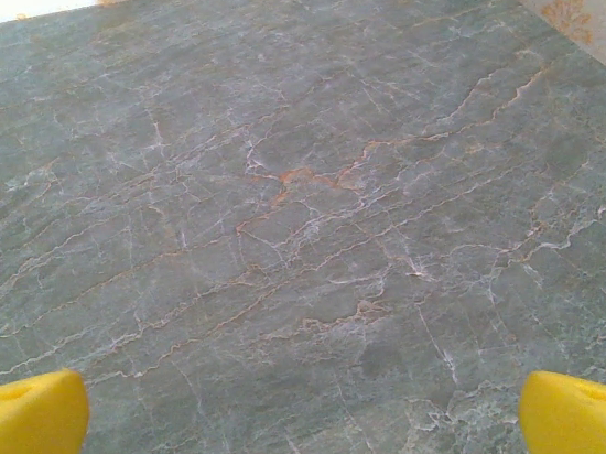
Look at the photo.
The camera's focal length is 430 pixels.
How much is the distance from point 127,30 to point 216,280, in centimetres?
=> 25.8 cm
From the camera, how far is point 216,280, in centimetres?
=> 18.5 cm
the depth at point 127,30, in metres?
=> 0.340 m
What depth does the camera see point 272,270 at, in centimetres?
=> 18.6 cm
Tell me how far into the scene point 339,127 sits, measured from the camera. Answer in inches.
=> 9.6 in
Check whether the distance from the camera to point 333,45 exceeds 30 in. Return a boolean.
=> false
